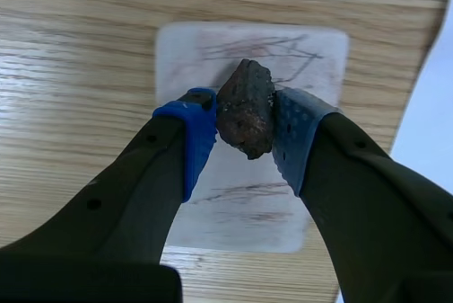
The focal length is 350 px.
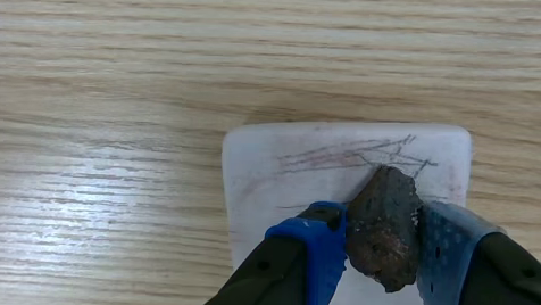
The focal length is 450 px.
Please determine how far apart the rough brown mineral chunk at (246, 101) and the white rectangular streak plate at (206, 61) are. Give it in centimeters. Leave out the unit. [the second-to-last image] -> 2.0
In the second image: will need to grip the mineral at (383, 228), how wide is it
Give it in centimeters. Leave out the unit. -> 2.0
